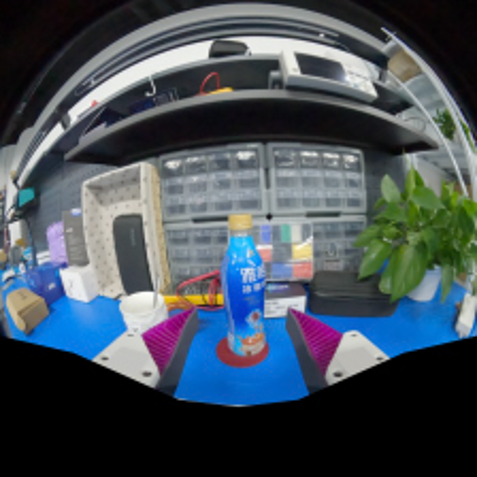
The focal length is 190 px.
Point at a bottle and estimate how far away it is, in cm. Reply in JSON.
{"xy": [241, 271], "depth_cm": 22.3}
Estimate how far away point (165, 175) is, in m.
0.459
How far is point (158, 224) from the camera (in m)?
0.450
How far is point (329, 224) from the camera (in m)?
0.450
